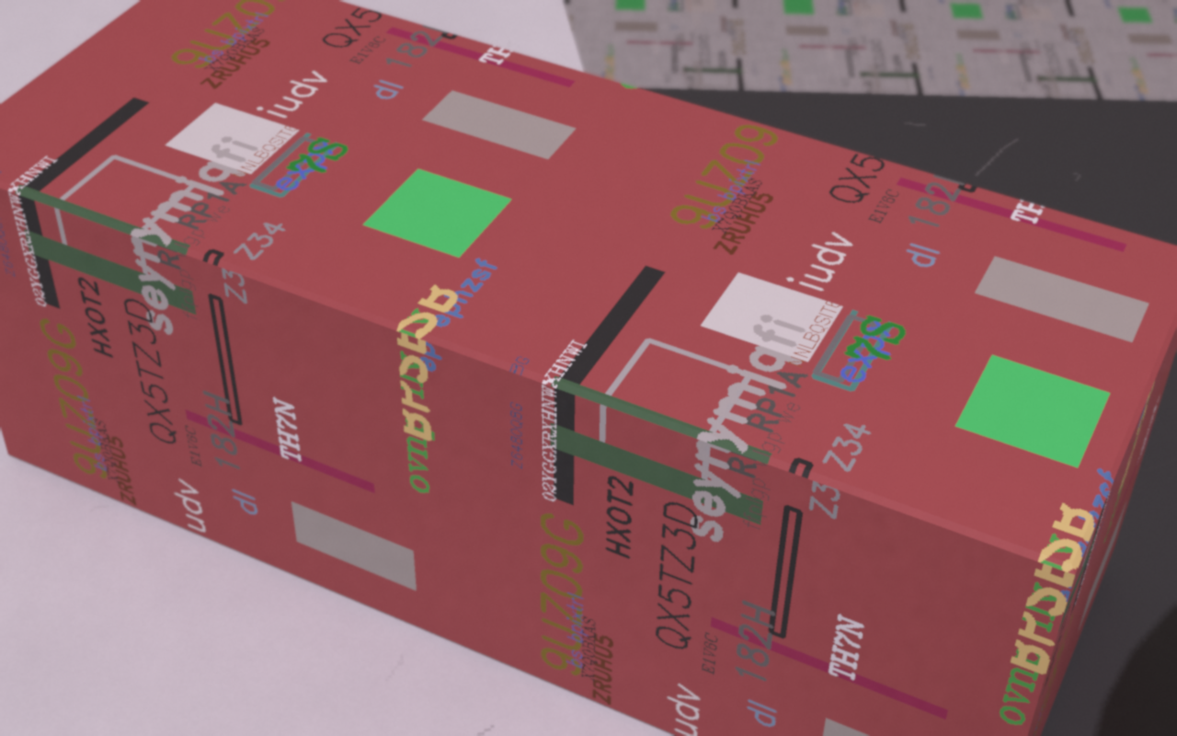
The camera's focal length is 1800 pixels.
[request] Depth of the point at (1151, 64) from the viewer (centimeters)?
[reply] Around 204.4cm
[request] Depth of the point at (281, 487) from the viewer (centimeters)?
[reply] Around 30.2cm
[request] Depth of the point at (315, 162) from the viewer (centimeters)?
[reply] Around 29.3cm
